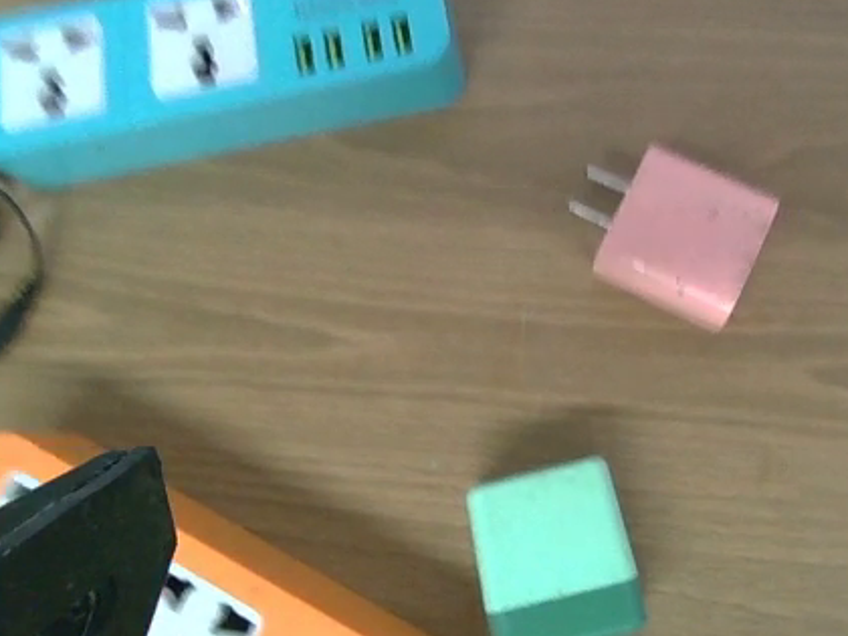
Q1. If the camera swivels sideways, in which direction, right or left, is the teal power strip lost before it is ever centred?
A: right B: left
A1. A: right

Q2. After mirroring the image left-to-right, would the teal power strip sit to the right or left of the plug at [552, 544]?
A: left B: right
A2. B: right

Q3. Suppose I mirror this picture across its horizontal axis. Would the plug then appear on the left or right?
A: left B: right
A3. B: right

